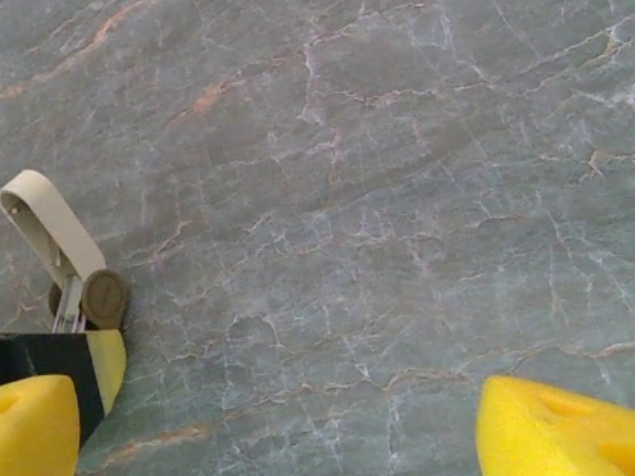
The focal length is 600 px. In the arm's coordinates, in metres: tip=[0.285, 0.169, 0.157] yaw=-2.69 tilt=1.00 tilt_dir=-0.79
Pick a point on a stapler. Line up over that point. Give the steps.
Stapler: at (64, 246)
Spot straight below the gripper: (461, 448)
Gap right in the image ~ -0.152 m
Gap up in the image ~ 0.084 m
Image right, in the arm's axes = (cos(yaw), sin(yaw)) = (cos(-2.69), sin(-2.69)) = (-0.900, -0.436)
Image up, in the arm's axes = (-sin(yaw), cos(yaw)) = (0.436, -0.900)
Move = gap right * image right + gap up * image up = -0.152 * (-0.900, -0.436) + 0.084 * (0.436, -0.900) = (0.173, -0.009) m
New position = tip + move = (0.285, 0.169) + (0.173, -0.009) = (0.458, 0.160) m
Distance to move = sqrt(0.173**2 + (-0.009)**2) = 0.173 m
Lined up already (within 0.02 m)? 0.173 >= 0.02, so no
